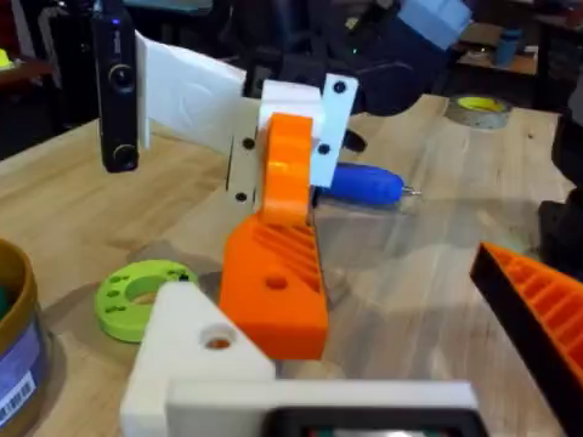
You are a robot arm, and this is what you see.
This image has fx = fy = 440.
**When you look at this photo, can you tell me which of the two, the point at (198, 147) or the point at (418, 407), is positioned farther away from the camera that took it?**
The point at (198, 147)

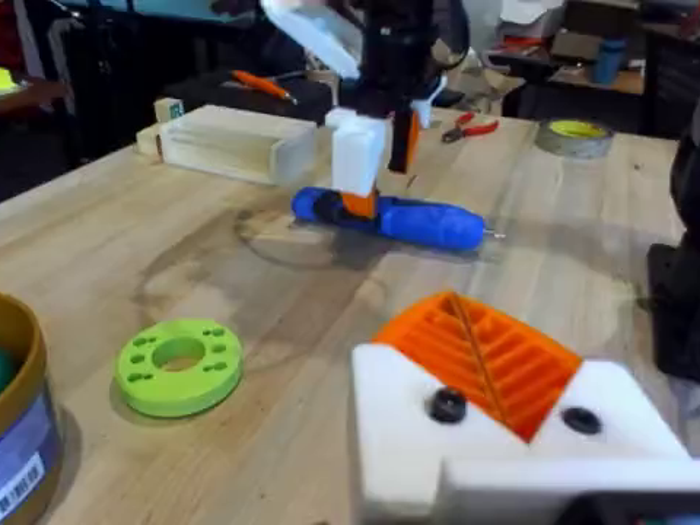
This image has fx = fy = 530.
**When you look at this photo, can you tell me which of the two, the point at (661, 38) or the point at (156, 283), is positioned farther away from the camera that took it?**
The point at (661, 38)

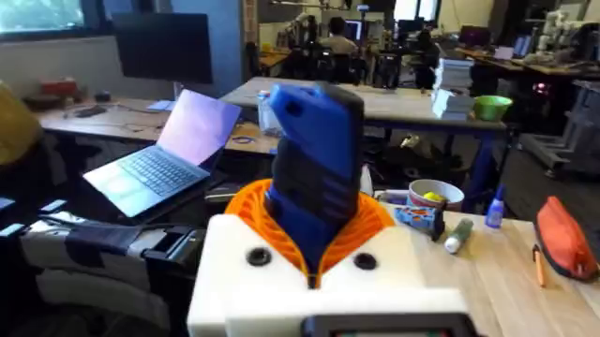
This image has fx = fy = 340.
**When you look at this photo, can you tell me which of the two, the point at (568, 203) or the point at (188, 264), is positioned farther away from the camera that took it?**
The point at (568, 203)

